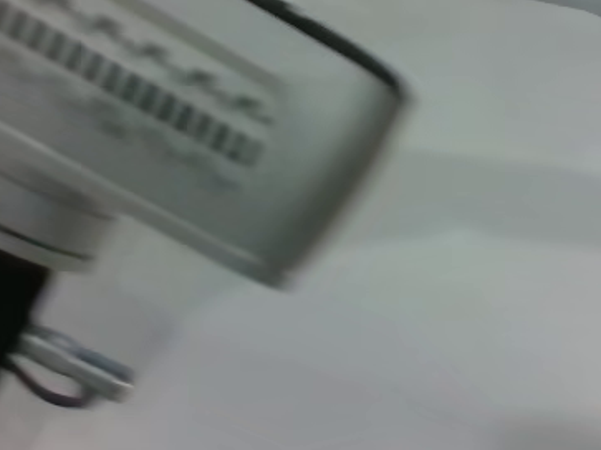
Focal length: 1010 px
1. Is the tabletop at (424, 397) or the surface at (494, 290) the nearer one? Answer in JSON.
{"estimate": "tabletop at (424, 397)"}
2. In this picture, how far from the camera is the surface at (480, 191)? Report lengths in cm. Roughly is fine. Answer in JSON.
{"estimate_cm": 57}
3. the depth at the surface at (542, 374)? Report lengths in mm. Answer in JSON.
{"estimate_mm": 455}
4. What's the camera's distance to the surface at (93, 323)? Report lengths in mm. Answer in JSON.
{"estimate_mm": 430}
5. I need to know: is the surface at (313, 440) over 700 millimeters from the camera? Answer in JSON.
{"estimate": false}
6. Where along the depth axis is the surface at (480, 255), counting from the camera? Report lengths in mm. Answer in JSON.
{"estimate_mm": 523}
